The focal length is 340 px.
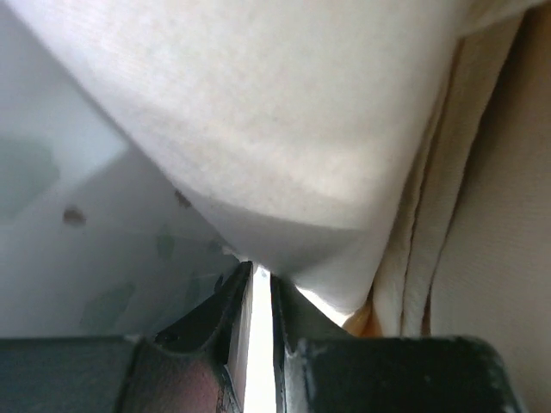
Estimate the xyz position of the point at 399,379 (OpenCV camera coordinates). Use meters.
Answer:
(0.011, 0.016, 0.031)

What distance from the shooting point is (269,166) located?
8.2cm

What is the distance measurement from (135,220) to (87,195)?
1.5 cm

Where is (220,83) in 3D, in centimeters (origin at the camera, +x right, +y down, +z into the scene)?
(-1.2, -2.5, 6.6)

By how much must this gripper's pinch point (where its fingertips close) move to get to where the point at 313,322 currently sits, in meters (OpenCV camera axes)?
(0.016, 0.003, -0.068)

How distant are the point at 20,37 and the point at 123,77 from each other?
0.02 metres

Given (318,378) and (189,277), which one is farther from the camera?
(189,277)

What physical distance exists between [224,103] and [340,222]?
0.163ft

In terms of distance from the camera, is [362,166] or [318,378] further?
[362,166]

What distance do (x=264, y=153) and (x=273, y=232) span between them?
29 mm

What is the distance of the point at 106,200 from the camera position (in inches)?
2.60

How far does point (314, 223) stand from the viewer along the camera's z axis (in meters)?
0.10

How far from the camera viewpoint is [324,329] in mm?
74

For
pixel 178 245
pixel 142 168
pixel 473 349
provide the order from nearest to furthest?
pixel 473 349 < pixel 142 168 < pixel 178 245

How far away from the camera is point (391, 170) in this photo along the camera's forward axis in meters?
0.09

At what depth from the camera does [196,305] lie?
10.3 centimetres

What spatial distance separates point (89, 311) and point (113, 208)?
0.02m

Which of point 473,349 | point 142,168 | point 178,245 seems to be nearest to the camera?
point 473,349

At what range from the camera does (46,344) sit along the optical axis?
33mm

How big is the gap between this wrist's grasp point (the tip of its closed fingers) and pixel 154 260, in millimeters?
68

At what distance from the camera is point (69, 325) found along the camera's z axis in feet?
0.21

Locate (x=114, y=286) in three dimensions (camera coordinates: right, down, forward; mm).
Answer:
(-37, 17, 74)

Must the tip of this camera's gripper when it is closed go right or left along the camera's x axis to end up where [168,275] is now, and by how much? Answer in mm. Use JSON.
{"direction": "left", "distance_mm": 23}

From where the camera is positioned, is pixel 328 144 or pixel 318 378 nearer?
pixel 318 378

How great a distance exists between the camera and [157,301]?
9.2 centimetres

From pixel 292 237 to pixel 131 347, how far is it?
0.227ft
